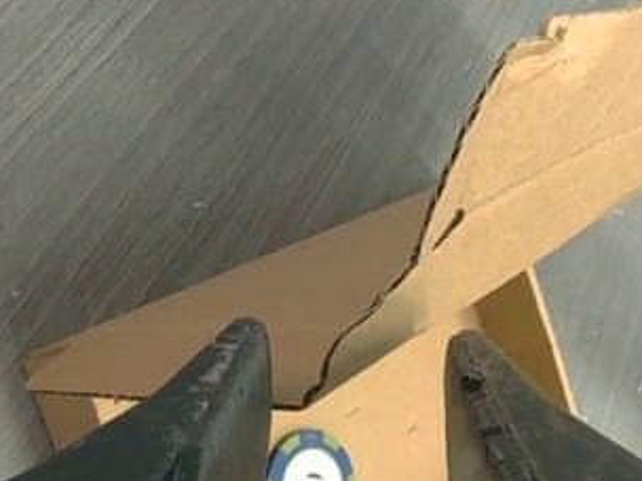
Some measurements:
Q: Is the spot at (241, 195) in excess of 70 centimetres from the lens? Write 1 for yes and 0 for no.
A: 0
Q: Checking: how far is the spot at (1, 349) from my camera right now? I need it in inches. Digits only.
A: 9.8
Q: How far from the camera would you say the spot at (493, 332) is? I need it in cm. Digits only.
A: 38.3
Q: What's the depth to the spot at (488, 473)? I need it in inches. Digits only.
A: 3.5
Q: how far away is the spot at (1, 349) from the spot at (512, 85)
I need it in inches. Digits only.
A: 6.6
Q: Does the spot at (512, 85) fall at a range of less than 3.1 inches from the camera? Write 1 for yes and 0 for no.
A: 0
